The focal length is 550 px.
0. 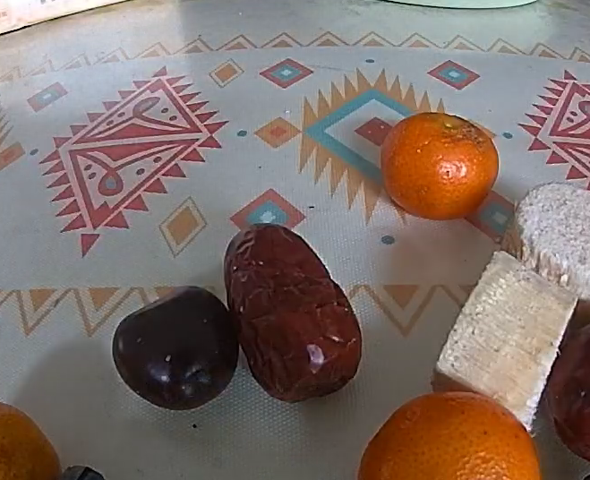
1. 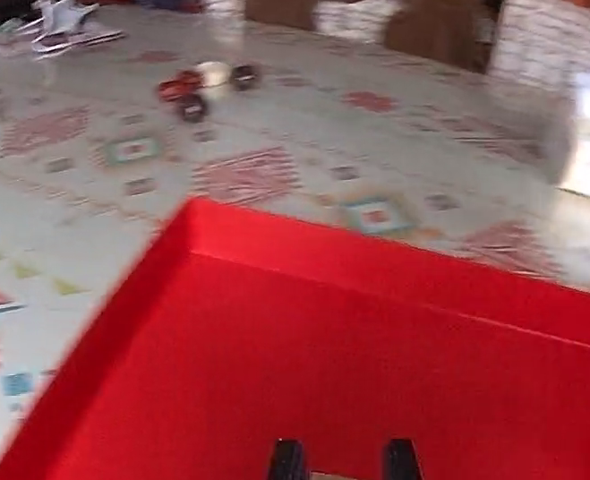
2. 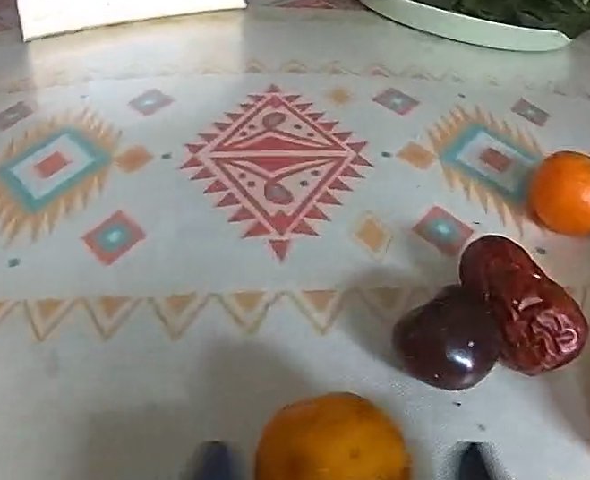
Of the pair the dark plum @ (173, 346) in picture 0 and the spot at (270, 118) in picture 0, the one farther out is the spot at (270, 118) in picture 0.
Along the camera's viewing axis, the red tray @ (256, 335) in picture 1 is 24.4 cm out.
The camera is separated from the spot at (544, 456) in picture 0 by 10.8 cm.
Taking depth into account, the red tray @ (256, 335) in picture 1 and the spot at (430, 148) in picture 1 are 26.8 cm apart.
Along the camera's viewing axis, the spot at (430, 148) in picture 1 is 44.6 cm out.
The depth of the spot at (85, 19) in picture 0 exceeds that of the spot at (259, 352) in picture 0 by 18.8 cm.
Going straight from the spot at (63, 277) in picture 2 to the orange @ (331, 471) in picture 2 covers 11.2 cm.
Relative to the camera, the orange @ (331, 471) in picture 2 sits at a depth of 9.5 cm.
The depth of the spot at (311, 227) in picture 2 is 18.5 cm.
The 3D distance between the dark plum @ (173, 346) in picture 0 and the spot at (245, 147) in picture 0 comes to 9.8 cm.
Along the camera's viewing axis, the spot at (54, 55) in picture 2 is 28.2 cm out.
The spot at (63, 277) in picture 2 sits 16.5 cm from the camera.
